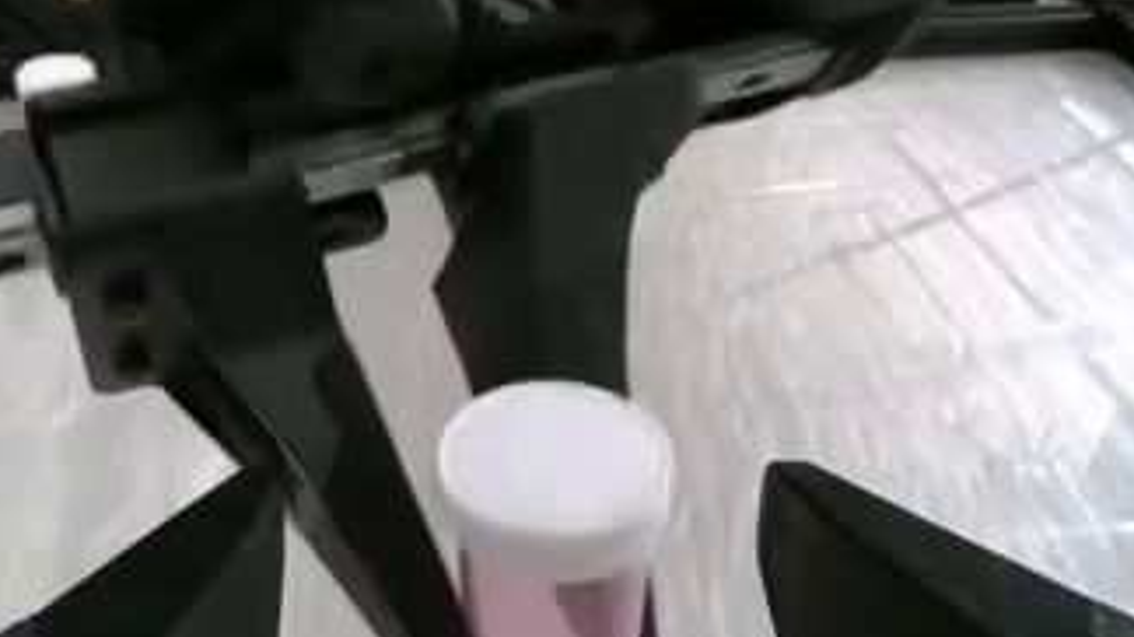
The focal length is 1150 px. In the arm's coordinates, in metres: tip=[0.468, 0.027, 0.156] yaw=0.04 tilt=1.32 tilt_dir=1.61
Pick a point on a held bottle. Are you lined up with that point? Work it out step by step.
Held bottle: pixel (547, 600)
Where the gripper would land, going straight down: (545, 572)
Gap right in the picture ≈ 0.001 m
Gap up in the picture ≈ 0.005 m (as if seen from straight overhead; perspective puts the point's pixel below the landing spot)
Picture right, in the arm's axes = (cos(yaw), sin(yaw)) = (cos(0.04), sin(0.04)) = (0.999, 0.040)
Picture up, in the arm's axes = (-sin(yaw), cos(yaw)) = (-0.040, 0.999)
Move = gap right · picture right + gap up · picture up = 0.001 · (0.999, 0.040) + 0.005 · (-0.040, 0.999) = (0.001, 0.005) m
New position = tip + move = (0.468, 0.027) + (0.001, 0.005) = (0.469, 0.032) m
Distance to move = √(0.001² + 0.005²) = 0.005 m
Lined up (within 0.02 m)? 0.005 < 0.02, so yes
